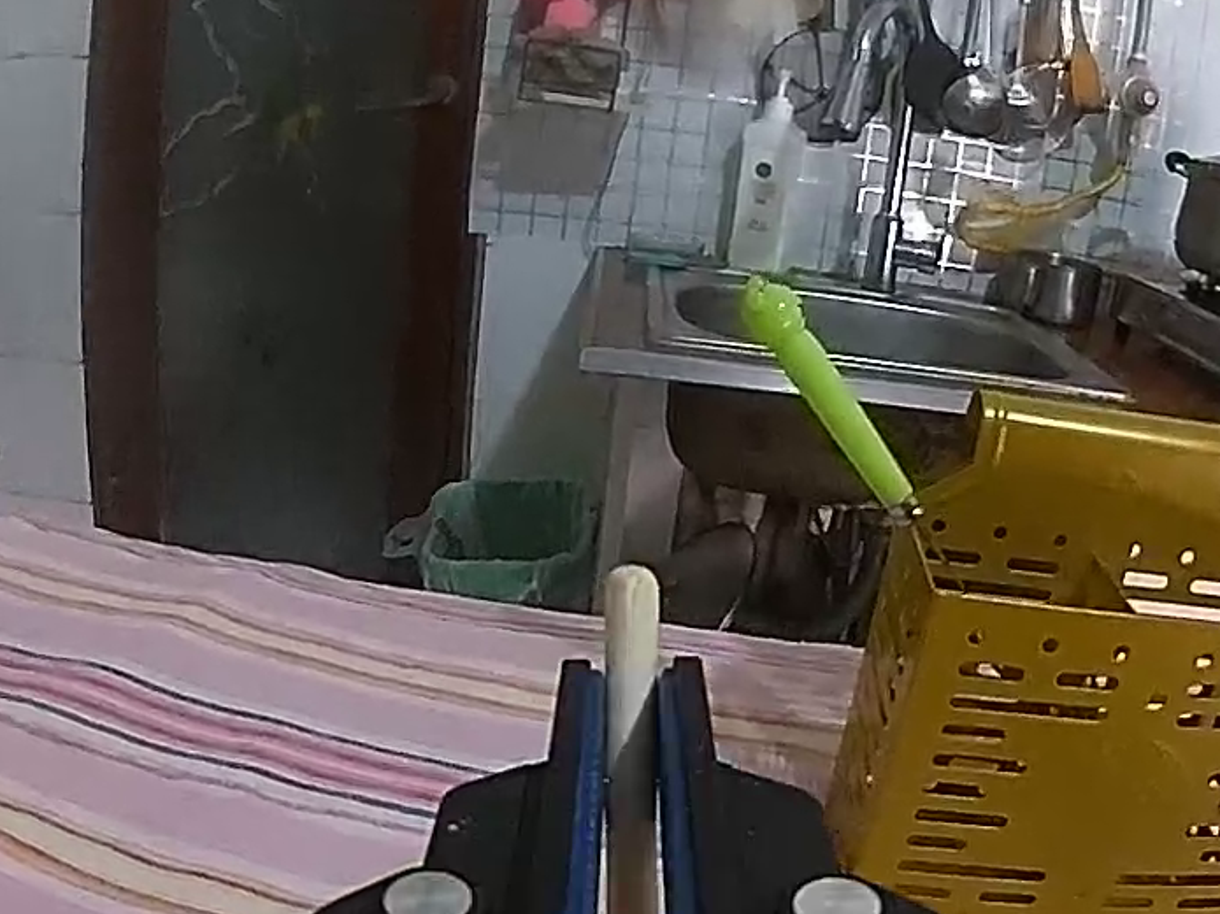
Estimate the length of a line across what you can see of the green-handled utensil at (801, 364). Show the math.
Actual span ≈ 8.6 cm
Opposite edges: (749, 277), (890, 513)
Apparent span = √((890 − 749)² + (513 − 277)²) = 275 px
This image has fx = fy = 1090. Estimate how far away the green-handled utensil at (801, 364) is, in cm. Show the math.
Distance from the camera = focal length × actual span ÷ apparent span = 1090 × 8.6 ÷ 275 = 34.1 cm
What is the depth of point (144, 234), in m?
1.572
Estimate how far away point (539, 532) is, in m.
1.498
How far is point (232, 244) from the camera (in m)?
1.590
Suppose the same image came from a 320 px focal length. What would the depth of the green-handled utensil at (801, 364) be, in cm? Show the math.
Distance from the camera = focal length × actual span ÷ apparent span = 320 × 8.6 ÷ 275 = 10.0 cm
